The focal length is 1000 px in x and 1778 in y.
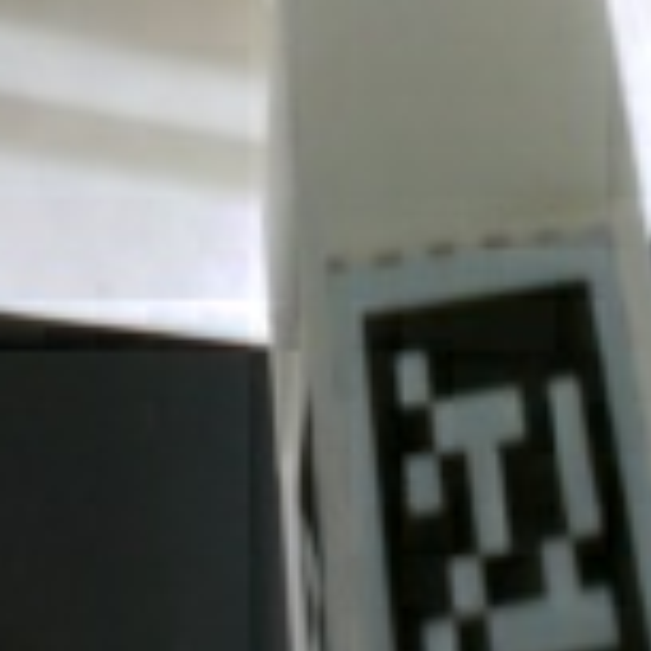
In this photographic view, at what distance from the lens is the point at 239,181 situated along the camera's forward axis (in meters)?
0.14

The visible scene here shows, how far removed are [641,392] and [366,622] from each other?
2.6 centimetres

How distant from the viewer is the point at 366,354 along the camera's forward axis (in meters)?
0.09

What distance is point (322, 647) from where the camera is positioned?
0.08 metres

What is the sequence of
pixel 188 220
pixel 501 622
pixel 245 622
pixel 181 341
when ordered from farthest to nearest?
pixel 245 622, pixel 181 341, pixel 188 220, pixel 501 622

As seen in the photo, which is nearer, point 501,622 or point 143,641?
point 501,622

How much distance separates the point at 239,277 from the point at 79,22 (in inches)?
1.33

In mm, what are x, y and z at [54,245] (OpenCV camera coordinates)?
(-38, -6, 143)

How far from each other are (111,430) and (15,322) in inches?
1.09

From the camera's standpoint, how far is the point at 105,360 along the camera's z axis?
20.6 cm

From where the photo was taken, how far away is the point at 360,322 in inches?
3.36

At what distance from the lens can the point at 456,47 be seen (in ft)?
0.30

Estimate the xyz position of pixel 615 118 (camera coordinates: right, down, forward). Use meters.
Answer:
(0.027, -0.011, 0.092)

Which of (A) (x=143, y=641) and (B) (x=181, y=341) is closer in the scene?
(B) (x=181, y=341)

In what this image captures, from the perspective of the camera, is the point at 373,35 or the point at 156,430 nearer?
the point at 373,35

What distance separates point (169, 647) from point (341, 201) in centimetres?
19.3

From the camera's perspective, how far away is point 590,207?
0.292ft

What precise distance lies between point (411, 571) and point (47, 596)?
19.0cm

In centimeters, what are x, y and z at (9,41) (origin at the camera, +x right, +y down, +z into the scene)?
(-3.8, -1.9, 12.3)

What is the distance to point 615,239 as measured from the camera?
0.09 metres

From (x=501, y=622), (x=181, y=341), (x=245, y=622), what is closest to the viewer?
(x=501, y=622)

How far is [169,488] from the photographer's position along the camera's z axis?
230mm

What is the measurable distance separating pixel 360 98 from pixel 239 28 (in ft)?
0.14
